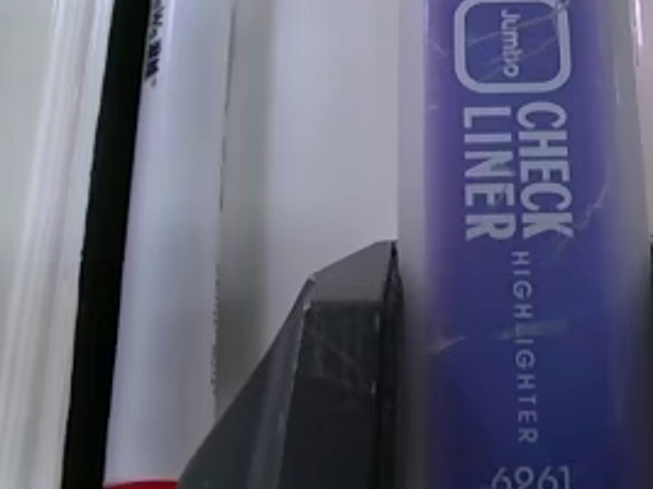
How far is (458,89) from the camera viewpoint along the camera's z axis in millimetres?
90

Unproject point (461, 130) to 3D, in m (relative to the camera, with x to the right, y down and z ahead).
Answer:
(0.012, -0.011, 0.089)

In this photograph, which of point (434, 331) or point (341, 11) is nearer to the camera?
point (434, 331)

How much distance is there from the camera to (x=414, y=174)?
9.1 centimetres

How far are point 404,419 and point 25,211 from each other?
3.36 inches

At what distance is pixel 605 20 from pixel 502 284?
2.9 cm

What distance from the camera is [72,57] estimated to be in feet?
0.521

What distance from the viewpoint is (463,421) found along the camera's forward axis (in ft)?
0.264

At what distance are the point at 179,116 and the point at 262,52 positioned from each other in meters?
0.019

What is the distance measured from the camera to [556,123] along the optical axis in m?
0.087

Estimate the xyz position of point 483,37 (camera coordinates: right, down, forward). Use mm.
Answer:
(15, -20, 92)

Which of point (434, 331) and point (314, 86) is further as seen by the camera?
point (314, 86)

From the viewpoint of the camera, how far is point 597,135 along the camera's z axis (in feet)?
0.285

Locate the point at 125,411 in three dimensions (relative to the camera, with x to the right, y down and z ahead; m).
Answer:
(-0.027, 0.022, 0.134)

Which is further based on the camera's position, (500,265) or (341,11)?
(341,11)

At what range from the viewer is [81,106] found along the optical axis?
0.154m

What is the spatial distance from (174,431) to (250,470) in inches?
2.70

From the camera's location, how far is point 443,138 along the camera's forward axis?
8.9 centimetres

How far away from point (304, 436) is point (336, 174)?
0.082 meters

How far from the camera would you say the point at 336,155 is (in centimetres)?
14.8

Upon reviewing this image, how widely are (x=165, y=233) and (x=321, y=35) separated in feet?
0.136
